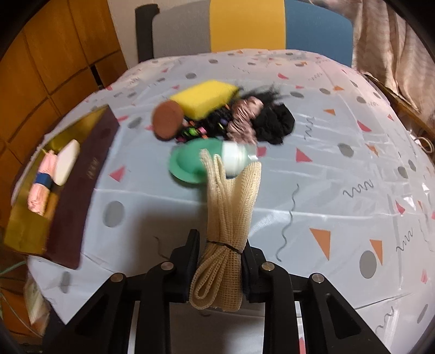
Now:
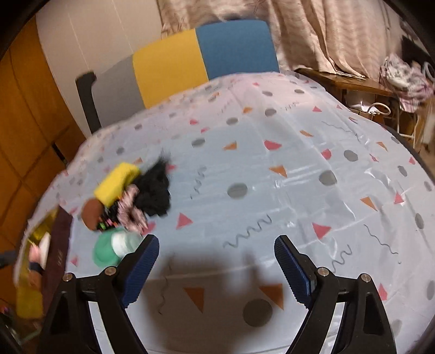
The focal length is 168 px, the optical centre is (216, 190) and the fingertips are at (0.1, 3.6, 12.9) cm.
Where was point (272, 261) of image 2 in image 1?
[376, 218]
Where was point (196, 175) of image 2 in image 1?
[305, 121]
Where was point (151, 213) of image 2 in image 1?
[265, 136]
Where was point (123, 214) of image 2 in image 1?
[243, 122]
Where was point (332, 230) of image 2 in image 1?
[406, 212]
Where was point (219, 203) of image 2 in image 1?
[332, 153]
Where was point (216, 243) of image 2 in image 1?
[336, 188]
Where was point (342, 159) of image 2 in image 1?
[408, 165]
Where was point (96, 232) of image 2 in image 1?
[167, 142]
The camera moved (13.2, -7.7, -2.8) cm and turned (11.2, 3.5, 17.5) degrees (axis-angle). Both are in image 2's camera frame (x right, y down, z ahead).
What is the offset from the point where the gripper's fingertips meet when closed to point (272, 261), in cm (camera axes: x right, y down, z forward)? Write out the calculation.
Same point in image 1: (376, 218)
Lens distortion: too large to triangulate
Depth by eye ≈ 16.8 cm
Right of the camera ≈ 6.2 cm
Down from the camera ≈ 7.9 cm
From the fingertips = (right, down, depth) - fingertips = (6.2, 7.9, 16.8) - (0.1, 3.6, 12.9) = (6.1, 4.3, 3.9) cm
Would closing now pinch that exact spot? no
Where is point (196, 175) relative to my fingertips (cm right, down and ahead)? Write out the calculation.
Same point in image 1: (305, 121)
Lens distortion: too large to triangulate
Depth by eye ≈ 28.9 cm
Right of the camera = (x - centre x) · depth / focal length = (196 - 216) · 28.9 / 168 = -3.4 cm
Down from the camera = (y - centre y) · depth / focal length = (175 - 190) · 28.9 / 168 = -2.6 cm
From the fingertips = (right, down, depth) - fingertips = (-3.4, -2.6, 28.9) - (0.1, 3.6, 12.9) = (-3.5, -6.2, 16.0) cm
Would closing now pinch that exact spot? no
